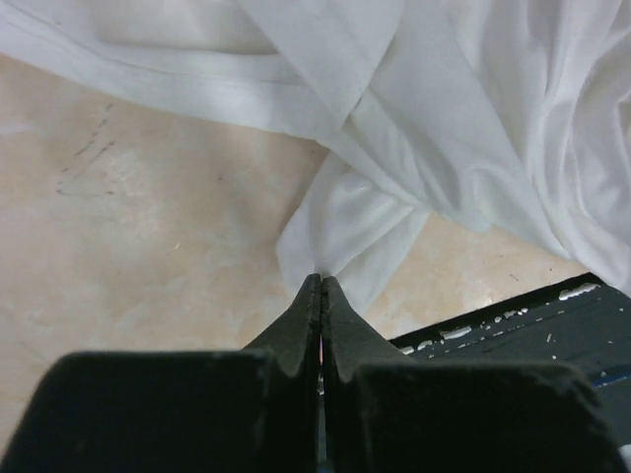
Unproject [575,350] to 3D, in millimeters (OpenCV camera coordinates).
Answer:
(139, 62, 208)

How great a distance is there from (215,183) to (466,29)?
0.387 feet

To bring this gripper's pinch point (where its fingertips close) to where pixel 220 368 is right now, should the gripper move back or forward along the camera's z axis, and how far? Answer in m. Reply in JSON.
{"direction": "back", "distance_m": 0.116}

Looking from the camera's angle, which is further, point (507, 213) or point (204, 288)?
point (204, 288)

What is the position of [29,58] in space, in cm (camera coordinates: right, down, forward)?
(-11.2, -6.8, 14.6)

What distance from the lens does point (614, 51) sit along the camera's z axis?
0.492ft

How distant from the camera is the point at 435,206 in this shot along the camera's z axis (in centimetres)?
16.3

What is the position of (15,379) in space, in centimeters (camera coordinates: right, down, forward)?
(-15.8, 7.4, 19.7)

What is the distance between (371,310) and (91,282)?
135mm

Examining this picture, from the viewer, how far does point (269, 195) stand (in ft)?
0.560

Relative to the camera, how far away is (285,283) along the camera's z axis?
186mm

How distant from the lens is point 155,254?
0.582 ft

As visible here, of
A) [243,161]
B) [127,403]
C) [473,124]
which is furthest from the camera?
[243,161]

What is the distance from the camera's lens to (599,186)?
0.164 metres

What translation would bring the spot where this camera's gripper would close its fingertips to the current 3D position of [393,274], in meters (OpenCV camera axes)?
(0.035, -0.001, 0.039)

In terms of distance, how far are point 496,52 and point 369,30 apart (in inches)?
2.09

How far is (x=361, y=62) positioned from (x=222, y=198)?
0.080m

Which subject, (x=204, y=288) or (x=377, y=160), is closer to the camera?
(x=377, y=160)

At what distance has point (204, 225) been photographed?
6.84 inches

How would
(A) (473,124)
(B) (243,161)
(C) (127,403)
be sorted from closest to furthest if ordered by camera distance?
1. (C) (127,403)
2. (A) (473,124)
3. (B) (243,161)

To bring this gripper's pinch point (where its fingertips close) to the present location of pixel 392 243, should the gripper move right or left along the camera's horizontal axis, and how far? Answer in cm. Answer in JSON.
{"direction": "right", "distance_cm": 3.3}

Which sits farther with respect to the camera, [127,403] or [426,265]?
[426,265]

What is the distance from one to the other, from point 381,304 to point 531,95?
0.112 m

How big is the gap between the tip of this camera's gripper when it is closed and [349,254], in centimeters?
3.3

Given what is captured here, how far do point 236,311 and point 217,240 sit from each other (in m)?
0.038

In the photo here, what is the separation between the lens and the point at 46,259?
0.175 m

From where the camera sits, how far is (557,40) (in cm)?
14.1
